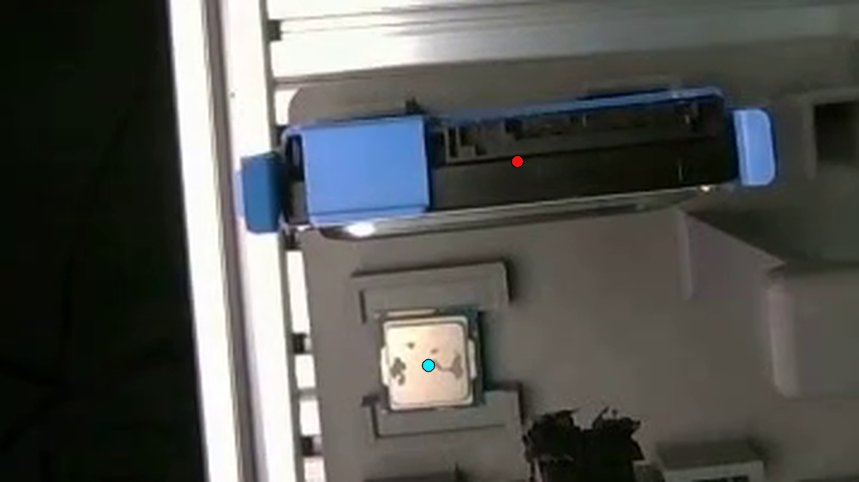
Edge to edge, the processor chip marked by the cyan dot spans 3.5 cm.
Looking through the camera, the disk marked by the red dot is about 20.5 cm away.
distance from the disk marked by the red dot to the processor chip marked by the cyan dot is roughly 15.9 cm
